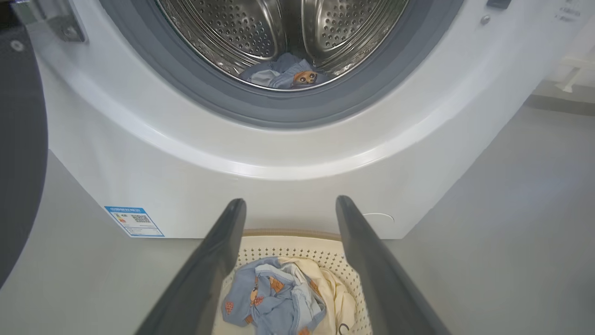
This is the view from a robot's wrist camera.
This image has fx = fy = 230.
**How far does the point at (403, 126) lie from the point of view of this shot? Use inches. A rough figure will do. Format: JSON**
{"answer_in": 11}

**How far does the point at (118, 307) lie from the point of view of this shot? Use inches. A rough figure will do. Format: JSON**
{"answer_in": 15}

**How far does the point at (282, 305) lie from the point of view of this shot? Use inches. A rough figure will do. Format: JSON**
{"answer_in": 14}

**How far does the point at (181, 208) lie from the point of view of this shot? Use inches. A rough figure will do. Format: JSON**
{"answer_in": 14}

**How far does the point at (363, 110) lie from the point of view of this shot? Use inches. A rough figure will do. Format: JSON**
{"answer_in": 11}

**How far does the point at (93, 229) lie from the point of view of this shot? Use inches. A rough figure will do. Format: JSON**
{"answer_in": 18}

